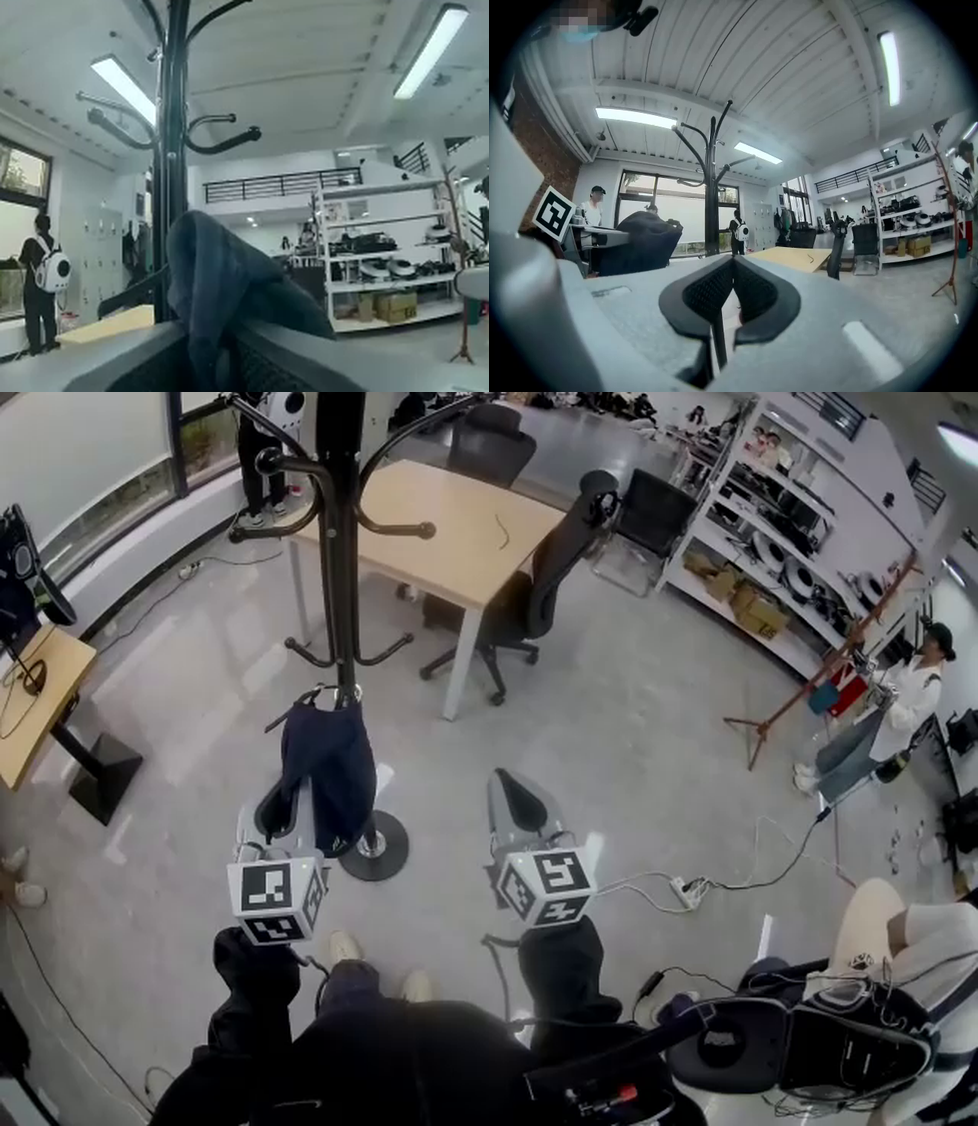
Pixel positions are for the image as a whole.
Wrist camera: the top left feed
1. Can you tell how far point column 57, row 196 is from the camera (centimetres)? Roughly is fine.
293cm
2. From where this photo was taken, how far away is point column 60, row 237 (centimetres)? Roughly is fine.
275cm
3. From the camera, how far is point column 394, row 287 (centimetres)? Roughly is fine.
277cm
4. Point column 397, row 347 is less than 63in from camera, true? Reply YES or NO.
NO
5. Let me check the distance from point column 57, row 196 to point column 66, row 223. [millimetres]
463mm
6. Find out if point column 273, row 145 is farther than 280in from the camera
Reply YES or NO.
NO
